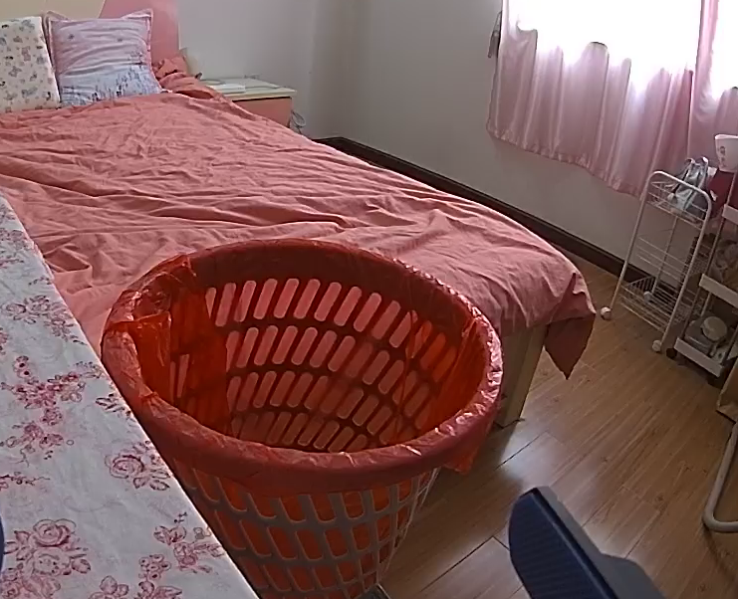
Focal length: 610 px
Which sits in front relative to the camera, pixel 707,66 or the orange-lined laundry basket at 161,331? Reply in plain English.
The orange-lined laundry basket at 161,331, by the look of it.
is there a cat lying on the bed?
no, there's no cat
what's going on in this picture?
it's a bedroom with a made-up bed, a lined plastic basket in the foreground, and a curtained window with wheeled racks nearby.
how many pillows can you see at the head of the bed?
two
